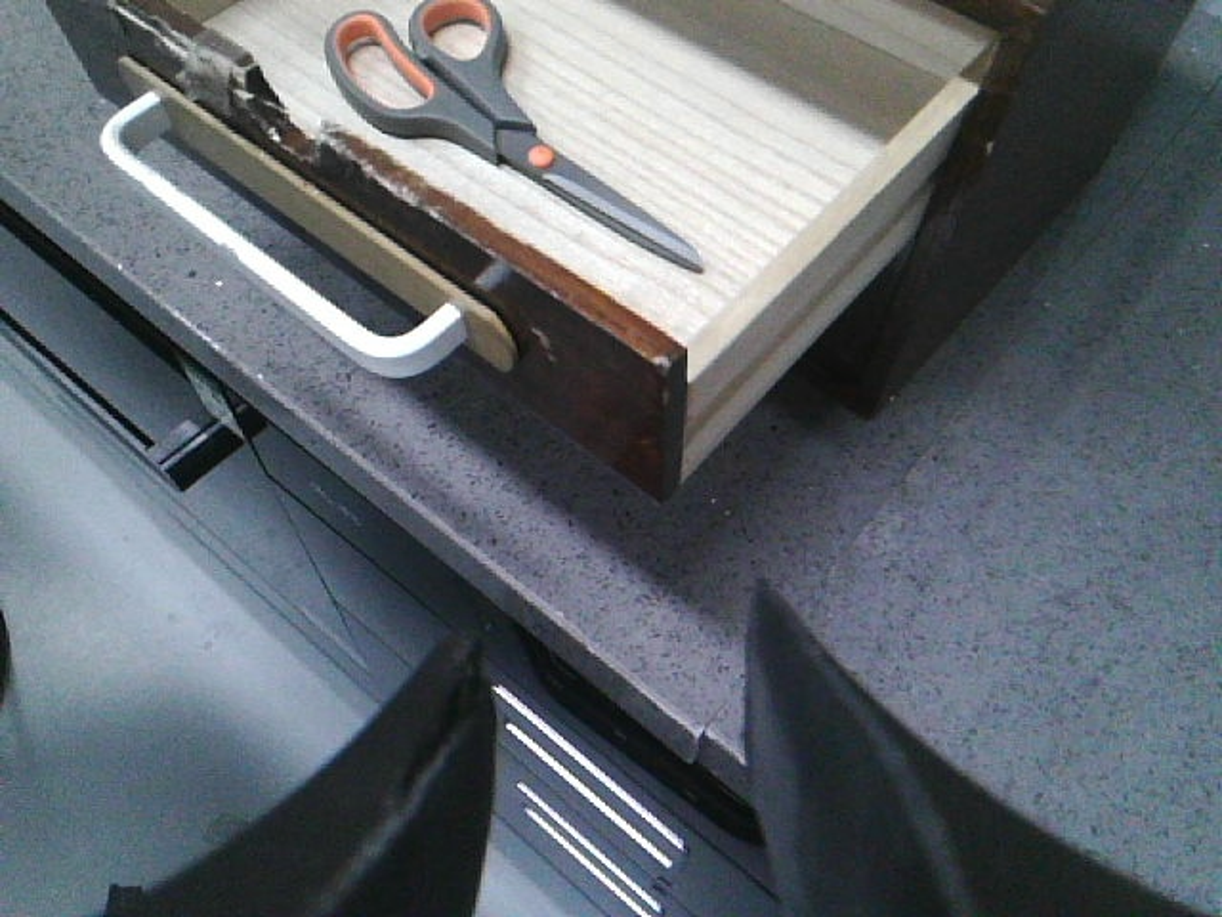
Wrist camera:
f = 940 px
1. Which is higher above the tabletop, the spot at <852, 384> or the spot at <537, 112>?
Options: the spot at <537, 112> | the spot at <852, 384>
the spot at <537, 112>
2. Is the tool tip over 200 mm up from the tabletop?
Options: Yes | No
Yes
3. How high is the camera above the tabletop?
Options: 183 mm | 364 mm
364 mm
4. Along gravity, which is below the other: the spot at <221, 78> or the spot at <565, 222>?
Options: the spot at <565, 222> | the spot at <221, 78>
the spot at <565, 222>
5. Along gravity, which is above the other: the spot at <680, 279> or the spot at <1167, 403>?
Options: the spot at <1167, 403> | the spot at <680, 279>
the spot at <680, 279>
